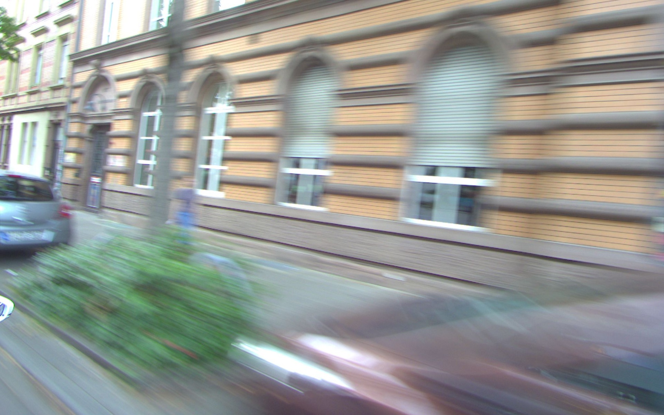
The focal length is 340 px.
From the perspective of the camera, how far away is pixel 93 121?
1307cm

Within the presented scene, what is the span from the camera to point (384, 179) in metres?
6.41

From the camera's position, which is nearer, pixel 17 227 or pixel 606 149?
pixel 606 149

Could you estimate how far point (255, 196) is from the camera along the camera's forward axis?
815 centimetres

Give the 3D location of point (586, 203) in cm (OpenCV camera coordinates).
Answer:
(344, -17, 464)

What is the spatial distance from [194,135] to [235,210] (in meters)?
2.83

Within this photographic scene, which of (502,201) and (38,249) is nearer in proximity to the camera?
(502,201)

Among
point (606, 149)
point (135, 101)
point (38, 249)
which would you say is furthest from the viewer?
point (135, 101)

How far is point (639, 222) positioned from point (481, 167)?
7.35 ft

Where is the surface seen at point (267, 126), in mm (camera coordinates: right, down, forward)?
(-1552, -2050, 8057)

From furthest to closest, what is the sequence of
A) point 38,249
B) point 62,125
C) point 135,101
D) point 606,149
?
point 62,125, point 135,101, point 38,249, point 606,149

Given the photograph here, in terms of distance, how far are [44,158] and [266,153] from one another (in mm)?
12783

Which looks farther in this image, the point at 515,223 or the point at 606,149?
the point at 515,223

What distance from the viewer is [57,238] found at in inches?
232

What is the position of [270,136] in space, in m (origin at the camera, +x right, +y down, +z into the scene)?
(-1.46, -1.81, 7.93)

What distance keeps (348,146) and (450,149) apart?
77.4 inches

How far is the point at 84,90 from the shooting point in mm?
13077

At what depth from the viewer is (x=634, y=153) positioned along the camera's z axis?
4.42 meters

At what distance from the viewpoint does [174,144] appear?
4.03 meters

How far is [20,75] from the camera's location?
55.3ft

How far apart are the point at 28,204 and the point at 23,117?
1508 cm

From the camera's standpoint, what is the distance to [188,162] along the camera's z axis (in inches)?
382

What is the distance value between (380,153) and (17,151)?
745 inches
